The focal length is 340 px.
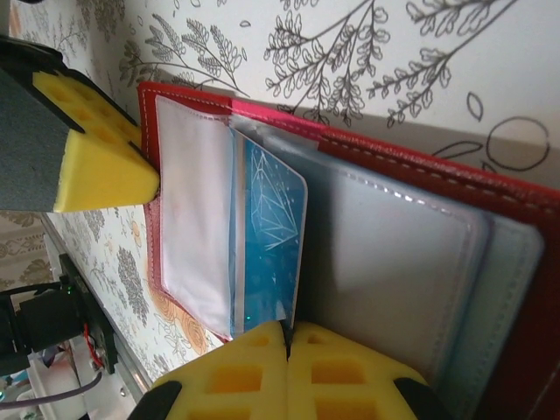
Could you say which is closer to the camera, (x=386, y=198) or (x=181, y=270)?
(x=386, y=198)

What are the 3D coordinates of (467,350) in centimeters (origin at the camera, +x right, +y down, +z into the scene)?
(3.6, 2.7, 6.5)

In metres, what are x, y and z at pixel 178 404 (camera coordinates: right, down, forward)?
(-0.017, 0.032, 0.056)

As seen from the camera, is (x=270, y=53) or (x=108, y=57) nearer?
(x=270, y=53)

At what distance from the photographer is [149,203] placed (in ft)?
0.54

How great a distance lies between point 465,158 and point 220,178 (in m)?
0.07

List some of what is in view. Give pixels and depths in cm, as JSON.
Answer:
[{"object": "blue credit card", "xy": [269, 237], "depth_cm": 9.5}]

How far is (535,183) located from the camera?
0.182 feet

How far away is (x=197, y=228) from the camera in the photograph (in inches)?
5.22

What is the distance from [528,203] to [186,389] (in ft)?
0.22

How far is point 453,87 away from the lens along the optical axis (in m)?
0.06

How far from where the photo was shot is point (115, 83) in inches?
7.36

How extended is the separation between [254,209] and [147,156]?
3.13 inches

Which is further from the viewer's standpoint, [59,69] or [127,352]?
[127,352]

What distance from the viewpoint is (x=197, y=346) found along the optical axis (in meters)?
0.19

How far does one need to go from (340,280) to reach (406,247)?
20 mm

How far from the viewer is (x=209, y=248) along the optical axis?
0.420 feet

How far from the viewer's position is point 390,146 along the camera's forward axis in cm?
7.2
